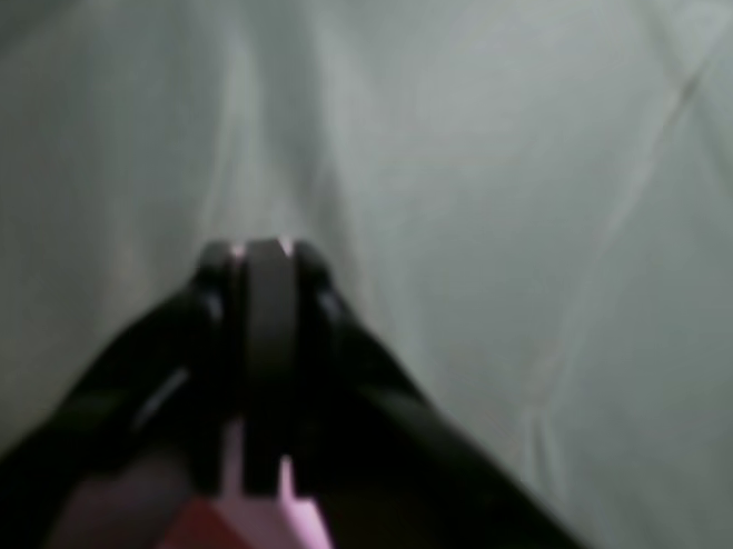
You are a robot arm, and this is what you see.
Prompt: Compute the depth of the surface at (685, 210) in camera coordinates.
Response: 336mm

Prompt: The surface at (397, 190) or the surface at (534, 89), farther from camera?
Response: The surface at (534, 89)

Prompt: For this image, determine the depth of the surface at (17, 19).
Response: 200mm

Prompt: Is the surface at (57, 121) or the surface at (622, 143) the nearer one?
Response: The surface at (57, 121)

